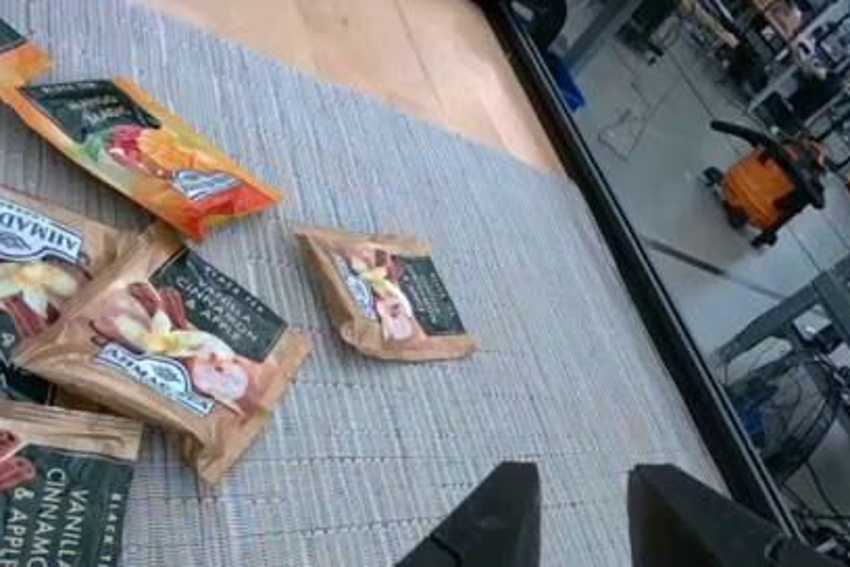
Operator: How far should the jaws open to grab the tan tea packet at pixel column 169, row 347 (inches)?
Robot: 2.5
